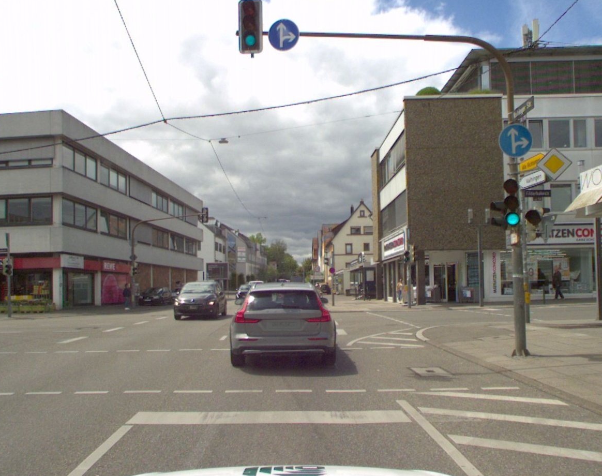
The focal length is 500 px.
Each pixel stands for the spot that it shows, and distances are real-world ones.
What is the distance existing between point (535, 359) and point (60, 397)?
24.3 feet

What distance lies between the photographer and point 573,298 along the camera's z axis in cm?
2667

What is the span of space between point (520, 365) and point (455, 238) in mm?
19128

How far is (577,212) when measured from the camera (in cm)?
1116

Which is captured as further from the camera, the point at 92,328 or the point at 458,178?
the point at 458,178

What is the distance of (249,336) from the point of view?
789cm

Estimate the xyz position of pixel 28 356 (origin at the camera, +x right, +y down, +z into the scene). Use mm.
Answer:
(-5891, 2527, 10360)

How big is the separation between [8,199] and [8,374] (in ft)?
89.4

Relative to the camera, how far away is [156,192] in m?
48.9

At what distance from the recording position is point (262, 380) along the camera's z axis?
24.2 feet

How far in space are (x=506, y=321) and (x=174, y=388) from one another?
12245mm

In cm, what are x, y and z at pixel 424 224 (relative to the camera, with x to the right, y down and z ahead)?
(638, -63, 2665)

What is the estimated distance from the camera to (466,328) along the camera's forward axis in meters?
13.1

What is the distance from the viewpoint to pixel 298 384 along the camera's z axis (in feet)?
23.8

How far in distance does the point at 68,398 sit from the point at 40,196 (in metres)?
28.7

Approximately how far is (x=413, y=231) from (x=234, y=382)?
67.6 ft

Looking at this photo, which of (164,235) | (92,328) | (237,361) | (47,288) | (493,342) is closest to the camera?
(237,361)

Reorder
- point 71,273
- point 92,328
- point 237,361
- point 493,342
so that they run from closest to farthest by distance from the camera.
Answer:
point 237,361 < point 493,342 < point 92,328 < point 71,273

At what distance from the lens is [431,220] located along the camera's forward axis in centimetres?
2669

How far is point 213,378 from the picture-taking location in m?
7.59

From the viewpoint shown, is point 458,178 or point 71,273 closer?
point 458,178

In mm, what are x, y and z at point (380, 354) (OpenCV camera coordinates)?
(1561, 2294, 9887)
